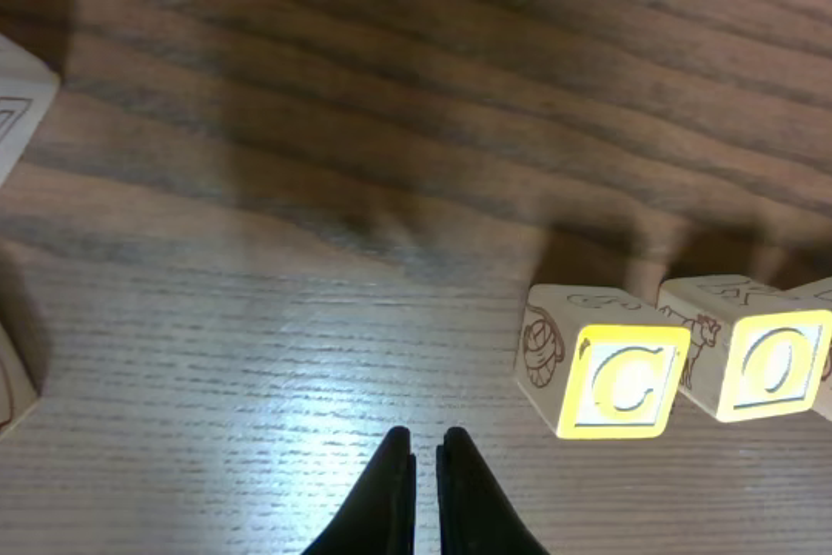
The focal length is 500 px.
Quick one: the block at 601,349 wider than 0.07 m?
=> No.
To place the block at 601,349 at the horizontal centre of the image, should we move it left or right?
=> Left.
